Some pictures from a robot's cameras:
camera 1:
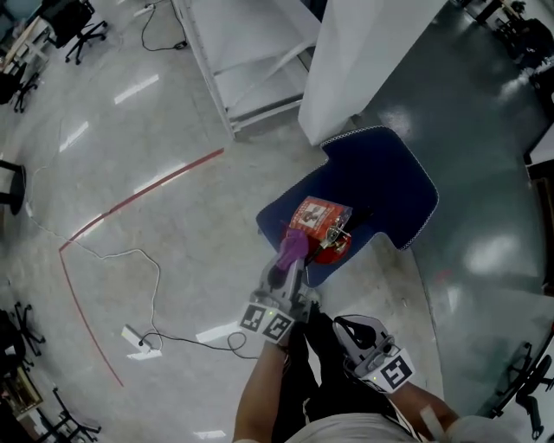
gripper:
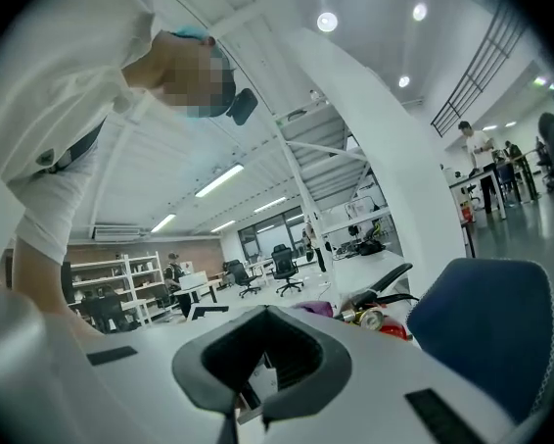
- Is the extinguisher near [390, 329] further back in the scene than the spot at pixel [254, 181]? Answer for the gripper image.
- No.
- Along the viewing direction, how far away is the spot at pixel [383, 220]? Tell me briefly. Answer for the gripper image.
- About 4.51 metres from the camera.
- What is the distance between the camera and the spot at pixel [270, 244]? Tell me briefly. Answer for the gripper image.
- 4.93 metres, roughly.
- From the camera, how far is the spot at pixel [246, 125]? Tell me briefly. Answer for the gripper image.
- About 2.00 metres.
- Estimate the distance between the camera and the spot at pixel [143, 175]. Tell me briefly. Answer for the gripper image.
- Estimated at 1.98 metres.
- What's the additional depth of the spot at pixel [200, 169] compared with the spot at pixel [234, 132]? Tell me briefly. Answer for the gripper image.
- Something like 0.49 metres.
